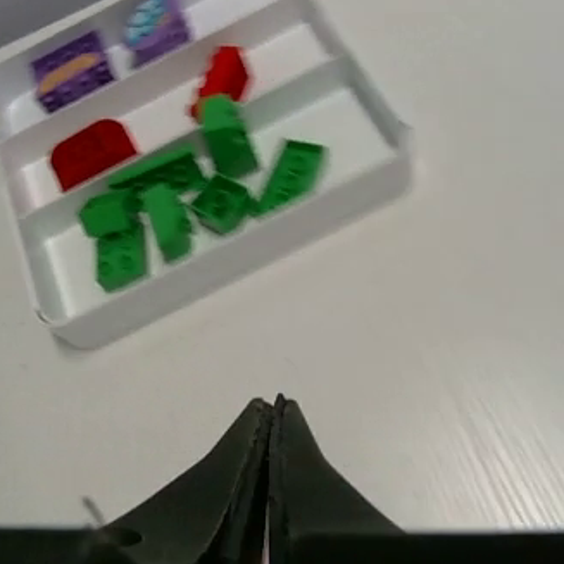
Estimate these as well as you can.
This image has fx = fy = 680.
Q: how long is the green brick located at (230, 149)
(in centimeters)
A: 5.7 cm.
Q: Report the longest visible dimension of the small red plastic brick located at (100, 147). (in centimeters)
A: 5.8 cm.
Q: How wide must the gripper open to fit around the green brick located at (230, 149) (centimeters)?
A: 3.0 cm.
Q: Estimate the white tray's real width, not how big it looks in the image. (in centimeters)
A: 26.4 cm.
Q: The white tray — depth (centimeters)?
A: 49.3 cm.
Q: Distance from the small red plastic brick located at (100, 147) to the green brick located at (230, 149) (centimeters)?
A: 9.8 cm.
